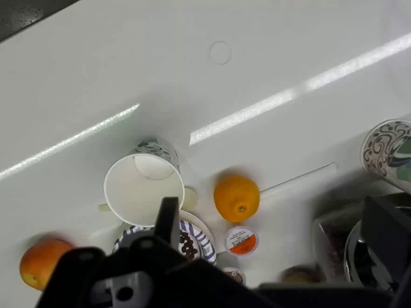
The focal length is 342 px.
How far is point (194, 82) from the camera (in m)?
0.440
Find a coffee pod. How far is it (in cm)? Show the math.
Pixel: (242, 240)
Endpoints: (226, 240), (257, 240)
Apparent size = 257 - 226 = 31 px
True size ≈ 4.4 cm
Depth = focal length * true size / apparent size = 342 * 4.4 / 31 = 48.5 cm
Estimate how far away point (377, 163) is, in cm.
44.3
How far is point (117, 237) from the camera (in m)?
0.524
